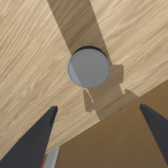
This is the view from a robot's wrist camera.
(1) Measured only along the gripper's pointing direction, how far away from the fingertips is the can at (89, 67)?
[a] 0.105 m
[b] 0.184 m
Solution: a
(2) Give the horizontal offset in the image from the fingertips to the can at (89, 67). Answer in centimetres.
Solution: 1.0 cm to the left.
